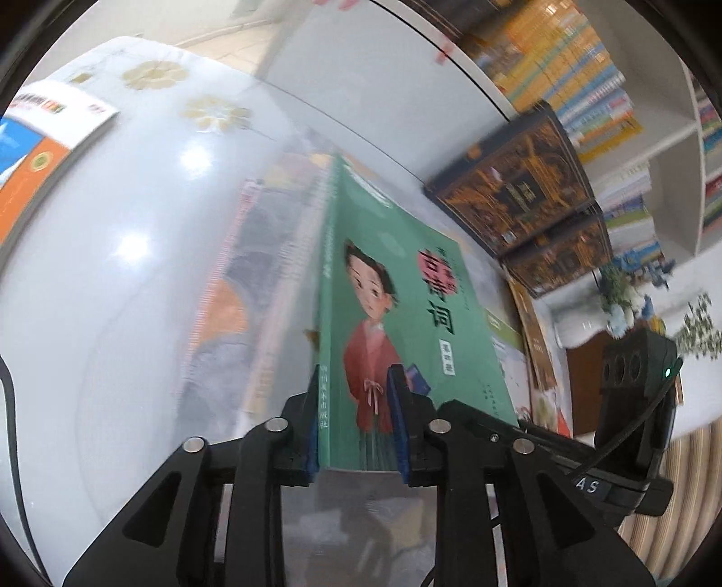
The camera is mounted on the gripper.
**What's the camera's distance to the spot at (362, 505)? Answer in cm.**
Roughly 15.0 centimetres

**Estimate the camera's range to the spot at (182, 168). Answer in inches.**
Roughly 6.3 inches

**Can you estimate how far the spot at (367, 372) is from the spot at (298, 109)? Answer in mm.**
Roughly 310 millimetres

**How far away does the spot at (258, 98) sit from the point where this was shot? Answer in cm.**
Roughly 23.7 centimetres

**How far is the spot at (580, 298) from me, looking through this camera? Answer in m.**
Roughly 0.590 metres

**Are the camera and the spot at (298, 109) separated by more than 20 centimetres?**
Yep

